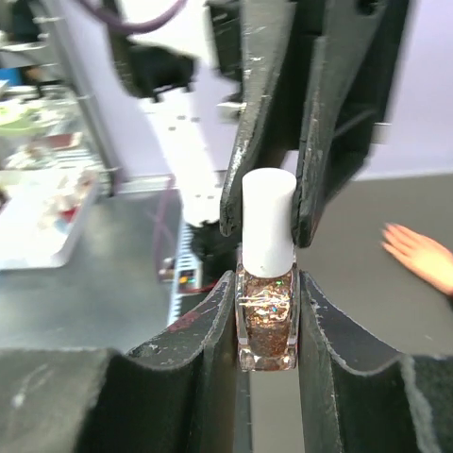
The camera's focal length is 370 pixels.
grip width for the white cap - 0.5 in.
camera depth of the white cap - 4.1 in.
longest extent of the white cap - 1.3 in.
